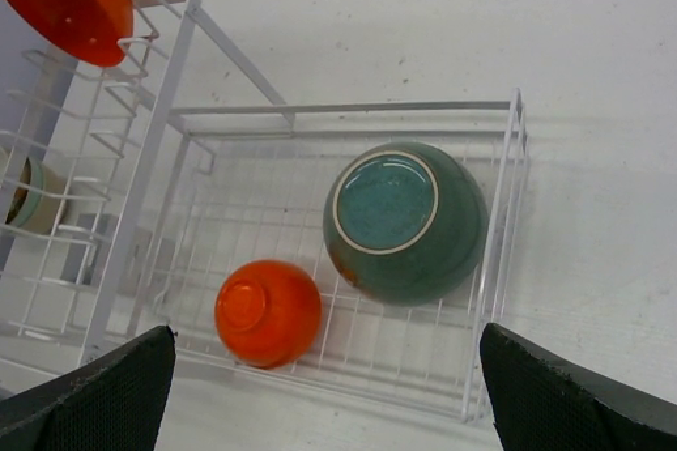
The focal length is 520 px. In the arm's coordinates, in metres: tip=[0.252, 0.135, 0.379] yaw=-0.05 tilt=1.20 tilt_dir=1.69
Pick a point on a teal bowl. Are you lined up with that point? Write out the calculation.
Teal bowl: pixel (404, 208)
Going straight down, the gripper lands at: (487, 386)
Gap right in the picture ≈ -0.039 m
Gap up in the picture ≈ 0.134 m
Picture right, in the arm's axes = (cos(yaw), sin(yaw)) = (cos(-0.05), sin(-0.05)) = (0.999, -0.050)
Picture up, in the arm's axes = (-sin(yaw), cos(yaw)) = (0.050, 0.999)
Move = gap right * picture right + gap up * picture up = -0.039 * (0.999, -0.050) + 0.134 * (0.050, 0.999) = (-0.032, 0.136) m
Target = tip + move = (0.252, 0.135) + (-0.032, 0.136) = (0.220, 0.271) m
Length of the move = sqrt((-0.032)^2 + 0.136^2) = 0.140 m
Lined up (within 0.02 m)? 0.140 >= 0.02, so no
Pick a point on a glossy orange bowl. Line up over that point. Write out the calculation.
Glossy orange bowl: pixel (267, 307)
Going straight down, the gripper lands at: (487, 386)
Gap right in the picture ≈ -0.175 m
Gap up in the picture ≈ 0.067 m
Picture right, in the arm's axes = (cos(yaw), sin(yaw)) = (cos(-0.05), sin(-0.05)) = (0.999, -0.050)
Picture up, in the arm's axes = (-sin(yaw), cos(yaw)) = (0.050, 0.999)
Move = gap right * picture right + gap up * picture up = -0.175 * (0.999, -0.050) + 0.067 * (0.050, 0.999) = (-0.171, 0.076) m
Target = tip + move = (0.252, 0.135) + (-0.171, 0.076) = (0.081, 0.211) m
Length of the move = sqrt((-0.171)^2 + 0.076^2) = 0.187 m
Lined up to begin with (within 0.02 m)? 0.187 >= 0.02, so no
